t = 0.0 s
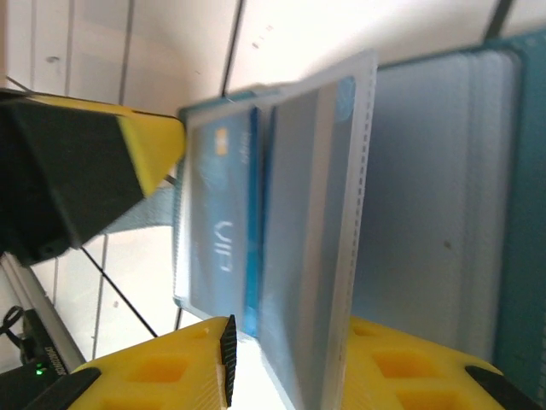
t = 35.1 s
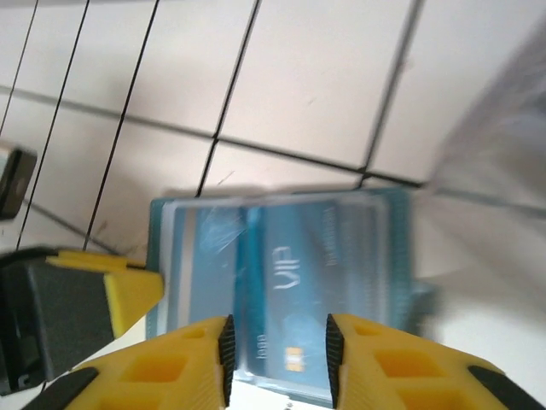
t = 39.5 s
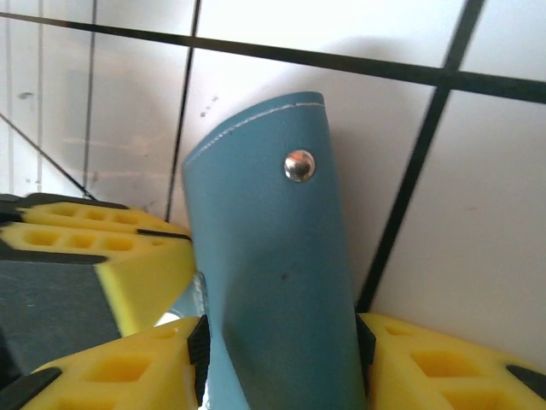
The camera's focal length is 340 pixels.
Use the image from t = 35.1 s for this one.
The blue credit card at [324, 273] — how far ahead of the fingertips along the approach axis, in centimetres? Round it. 6
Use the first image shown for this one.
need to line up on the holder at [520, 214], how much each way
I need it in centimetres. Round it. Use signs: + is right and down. (6, -3)
